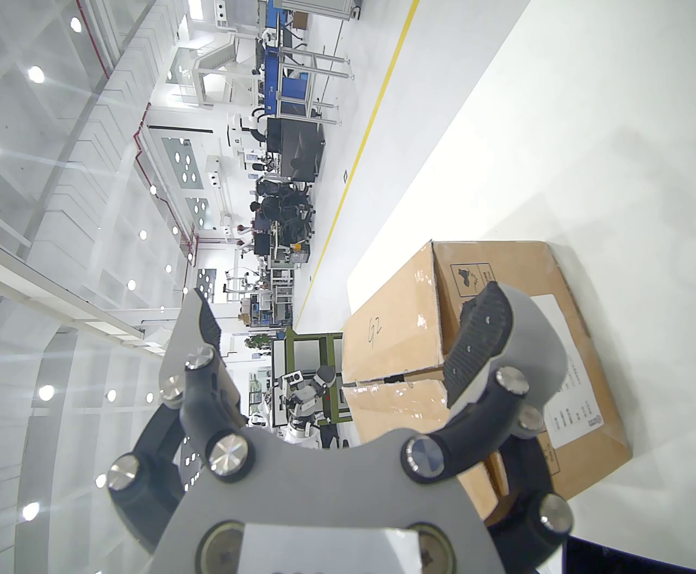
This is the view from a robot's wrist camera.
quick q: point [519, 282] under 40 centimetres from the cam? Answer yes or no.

yes

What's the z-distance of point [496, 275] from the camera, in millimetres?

Point [496, 275] sits about 254 millimetres away.

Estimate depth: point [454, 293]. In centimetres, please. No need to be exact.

Somewhere near 24 centimetres.

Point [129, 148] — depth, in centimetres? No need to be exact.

Depth: 417 centimetres.

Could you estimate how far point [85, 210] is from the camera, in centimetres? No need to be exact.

That's 361 centimetres.

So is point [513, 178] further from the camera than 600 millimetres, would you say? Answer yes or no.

no

